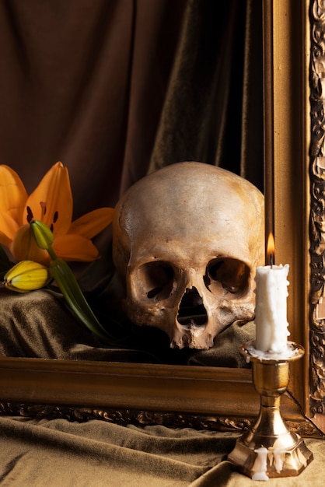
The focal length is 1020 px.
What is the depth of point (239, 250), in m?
0.888
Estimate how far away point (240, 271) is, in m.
0.922
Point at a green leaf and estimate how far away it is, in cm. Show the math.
Position in the image: (76, 298)
Edge pixels: (52, 261), (106, 341)
Span in the image = √((106 − 52)² + (341 − 261)²) = 97 px
Real span ≈ 8.9 cm
Depth = focal length × real span ÷ span in the image = 1020 × 8.9 ÷ 97 = 93.6 cm
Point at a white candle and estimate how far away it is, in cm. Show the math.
Position in the image: (271, 308)
Edge pixels: (270, 351), (272, 265)
Span in the image = √((272 − 270)² + (351 − 265)²) = 86 px
Real span ≈ 6.4 cm
Depth = focal length × real span ÷ span in the image = 1020 × 6.4 ÷ 86 = 75.9 cm
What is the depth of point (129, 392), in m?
0.884
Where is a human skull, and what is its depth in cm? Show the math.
Position in the image: (189, 250)
Edge pixels: (183, 347), (193, 163)
Span in the image = √((193 − 183)² + (347 − 163)²) = 184 px
Real span ≈ 16.2 cm
Depth = focal length × real span ÷ span in the image = 1020 × 16.2 ÷ 184 = 89.8 cm
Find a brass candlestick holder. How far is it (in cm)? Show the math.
Position in the image: (270, 422)
Edge pixels: (270, 352), (270, 477)
Span in the image = 477 − 352 = 125 px
Real span ≈ 9.5 cm
Depth = focal length × real span ÷ span in the image = 1020 × 9.5 ÷ 125 = 77.5 cm
